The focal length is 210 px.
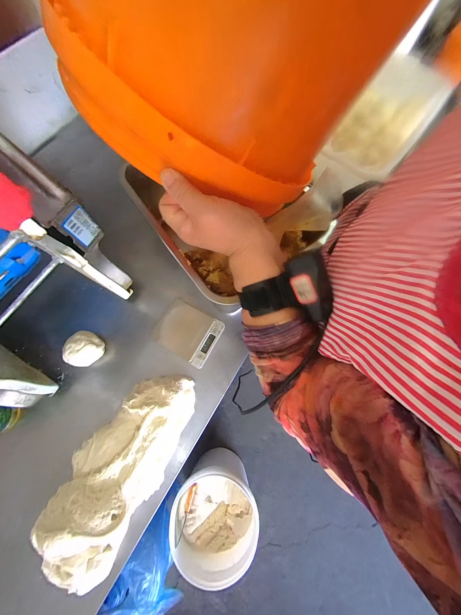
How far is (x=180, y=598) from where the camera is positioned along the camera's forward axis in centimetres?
66.0

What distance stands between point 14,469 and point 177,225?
560 mm

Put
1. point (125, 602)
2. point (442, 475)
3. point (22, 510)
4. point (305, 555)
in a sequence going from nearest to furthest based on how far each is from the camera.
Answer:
point (442, 475) → point (22, 510) → point (125, 602) → point (305, 555)

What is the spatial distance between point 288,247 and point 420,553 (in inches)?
13.60

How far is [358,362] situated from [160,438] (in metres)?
0.351

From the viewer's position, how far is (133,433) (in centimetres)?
37.1

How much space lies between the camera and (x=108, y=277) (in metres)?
0.393

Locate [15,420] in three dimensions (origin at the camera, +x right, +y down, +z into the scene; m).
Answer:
(-0.410, 0.214, 0.399)

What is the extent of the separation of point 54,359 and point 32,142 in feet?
2.078

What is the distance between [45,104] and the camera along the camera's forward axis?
0.578 meters

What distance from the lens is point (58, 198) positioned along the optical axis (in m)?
0.231

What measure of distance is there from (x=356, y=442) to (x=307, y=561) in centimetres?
135.0

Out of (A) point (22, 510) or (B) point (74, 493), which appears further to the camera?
(A) point (22, 510)

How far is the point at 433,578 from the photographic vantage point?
102 millimetres

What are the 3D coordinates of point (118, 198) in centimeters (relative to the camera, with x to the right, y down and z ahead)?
(-30.3, -29.4, 56.7)

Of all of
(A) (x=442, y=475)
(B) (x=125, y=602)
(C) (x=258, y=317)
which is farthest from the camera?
(B) (x=125, y=602)

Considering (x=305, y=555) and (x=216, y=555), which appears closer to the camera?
(x=216, y=555)

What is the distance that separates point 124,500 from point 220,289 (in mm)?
371

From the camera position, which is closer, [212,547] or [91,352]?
[91,352]

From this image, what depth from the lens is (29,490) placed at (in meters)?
0.379

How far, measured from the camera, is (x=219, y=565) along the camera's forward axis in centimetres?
72.4

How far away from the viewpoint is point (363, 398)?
0.151 meters

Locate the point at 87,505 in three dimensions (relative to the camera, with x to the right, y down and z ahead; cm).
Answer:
(-21.3, 29.5, 31.3)
